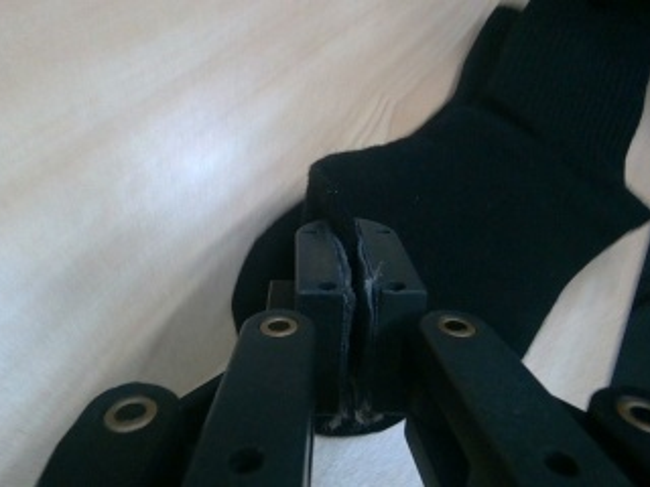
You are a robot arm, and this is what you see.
the spot at pixel [565, 262] z distance from camera: 0.200 m
the black sock seen at [502, 171] observed depth: 0.212 m
depth diff the spot at pixel [470, 301] - the spot at pixel [141, 406]: 0.117 m
farther object (the spot at pixel [224, 214] | the spot at pixel [586, 197]): the spot at pixel [586, 197]
real distance the spot at pixel [386, 443] to the black sock seen at [502, 171]: 0.136 m
camera-nearest of the spot at pixel [386, 443] and the spot at pixel [620, 104]: the spot at pixel [386, 443]
